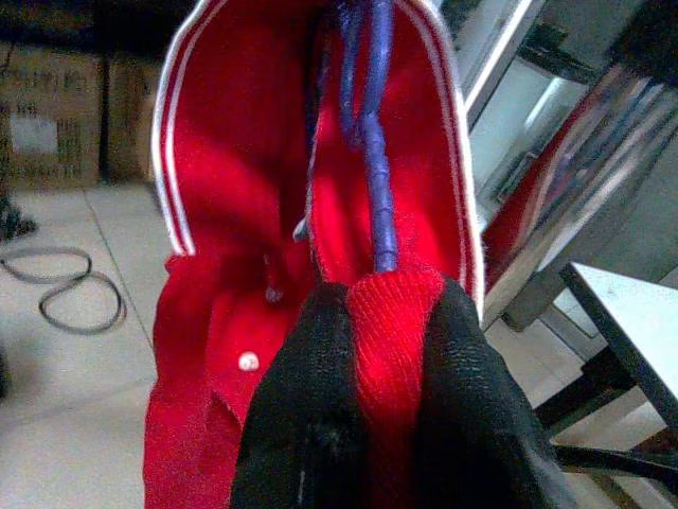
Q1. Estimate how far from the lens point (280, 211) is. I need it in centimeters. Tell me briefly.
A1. The z-distance from the camera to point (280, 211) is 20.2cm.

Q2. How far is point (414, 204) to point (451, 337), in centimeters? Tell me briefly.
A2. The actual distance between point (414, 204) and point (451, 337) is close to 5.6cm.

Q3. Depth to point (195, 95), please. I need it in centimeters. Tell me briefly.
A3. From the viewpoint of this photo, point (195, 95) is 16.8cm away.

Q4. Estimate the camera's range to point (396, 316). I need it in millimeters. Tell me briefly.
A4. The distance from the camera to point (396, 316) is 68mm.

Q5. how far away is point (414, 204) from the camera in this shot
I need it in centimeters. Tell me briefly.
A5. From the lens, point (414, 204) is about 11.4cm away.

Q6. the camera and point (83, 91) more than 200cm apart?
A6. No

